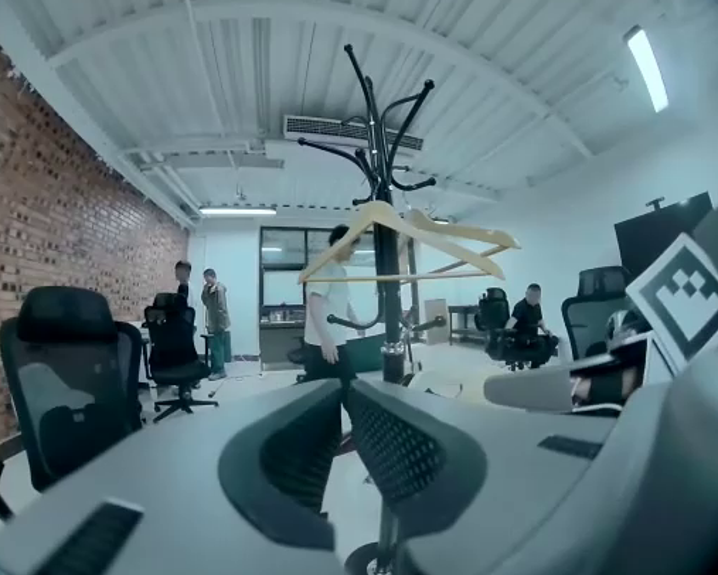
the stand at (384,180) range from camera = 59.4cm
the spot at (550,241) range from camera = 397.4cm
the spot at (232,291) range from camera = 504.2cm
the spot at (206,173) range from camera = 326.1cm
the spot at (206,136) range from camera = 223.0cm
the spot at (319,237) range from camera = 627.8cm
